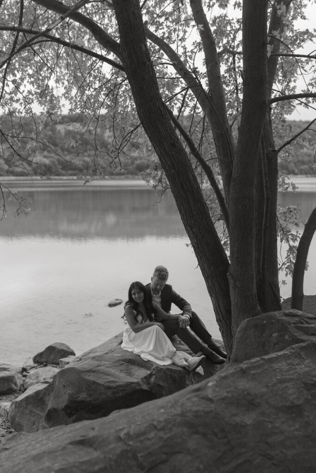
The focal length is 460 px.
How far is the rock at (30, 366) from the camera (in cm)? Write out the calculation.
Edges: (22, 374), (36, 364)
Actual size ~ 27.5 cm
Size in pixels = sqrt((36 - 22)**2 + (374 - 364)**2) = 17 px
Distance = focal length * actual size / size in pixels = 460 * 27.5 / 17 = 744.1 cm
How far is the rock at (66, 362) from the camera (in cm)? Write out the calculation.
Edges: (58, 364), (75, 357)
Actual size ~ 28.1 cm
Size in pixels = sqrt((75 - 58)**2 + (364 - 357)**2) = 18 px
Distance = focal length * actual size / size in pixels = 460 * 28.1 / 18 = 718.1 cm
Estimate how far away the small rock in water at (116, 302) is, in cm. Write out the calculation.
Edges: (107, 305), (122, 300)
Actual size ~ 41.1 cm
Size in pixels = sqrt((122 - 107)**2 + (305 - 300)**2) = 16 px
Distance = focal length * actual size / size in pixels = 460 * 41.1 / 16 = 1181.6 cm
